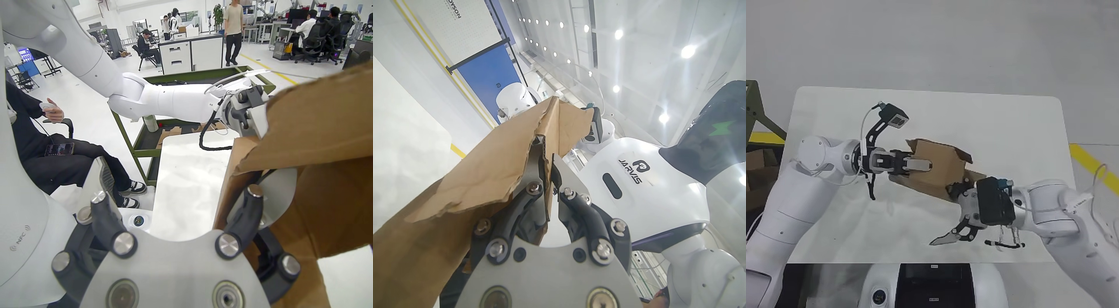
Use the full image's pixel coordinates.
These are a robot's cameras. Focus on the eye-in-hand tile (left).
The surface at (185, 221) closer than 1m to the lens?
Yes
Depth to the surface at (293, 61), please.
3.202m
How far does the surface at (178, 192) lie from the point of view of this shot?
0.462m
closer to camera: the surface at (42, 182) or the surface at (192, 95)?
The surface at (192, 95)
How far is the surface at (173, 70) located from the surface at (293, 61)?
3.618m
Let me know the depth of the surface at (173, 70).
1.560m
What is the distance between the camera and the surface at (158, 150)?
0.800m
